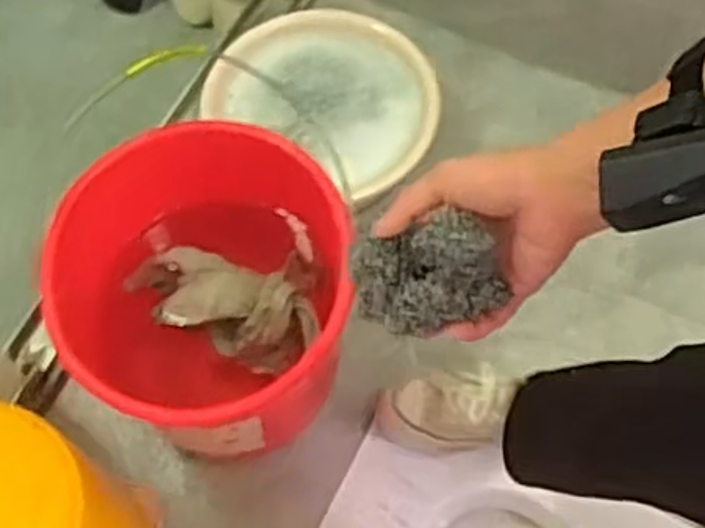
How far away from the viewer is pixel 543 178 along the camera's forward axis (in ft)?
1.620

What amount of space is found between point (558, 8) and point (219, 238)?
1.912ft

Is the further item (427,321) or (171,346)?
(171,346)

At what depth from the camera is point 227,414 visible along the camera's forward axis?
0.947m

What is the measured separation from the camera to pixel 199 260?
1161mm

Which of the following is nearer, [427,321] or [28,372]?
[427,321]

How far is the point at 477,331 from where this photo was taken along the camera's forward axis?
22.06 inches

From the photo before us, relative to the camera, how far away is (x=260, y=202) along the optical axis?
3.853 ft

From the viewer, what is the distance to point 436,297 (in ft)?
1.770

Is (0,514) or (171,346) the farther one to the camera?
(171,346)

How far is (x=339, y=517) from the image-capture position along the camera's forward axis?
1.184 m

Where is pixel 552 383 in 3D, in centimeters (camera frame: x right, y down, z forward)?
(20.8, 12.4, 102.2)

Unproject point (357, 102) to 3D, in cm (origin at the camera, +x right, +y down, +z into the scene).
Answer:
(0.6, -21.9, 133.8)

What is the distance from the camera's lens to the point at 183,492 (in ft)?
3.983

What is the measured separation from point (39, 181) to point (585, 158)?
1.223 meters

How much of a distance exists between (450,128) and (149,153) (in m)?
0.532

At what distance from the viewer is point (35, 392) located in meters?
1.253

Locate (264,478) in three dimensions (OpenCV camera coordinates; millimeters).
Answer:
(-108, 266, 1231)

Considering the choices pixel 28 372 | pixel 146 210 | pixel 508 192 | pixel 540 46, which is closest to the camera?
pixel 508 192

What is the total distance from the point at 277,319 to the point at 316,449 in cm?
24.2

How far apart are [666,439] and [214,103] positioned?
824 mm

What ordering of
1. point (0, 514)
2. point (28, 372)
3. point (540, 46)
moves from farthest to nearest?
point (540, 46) → point (28, 372) → point (0, 514)

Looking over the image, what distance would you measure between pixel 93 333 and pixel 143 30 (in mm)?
767
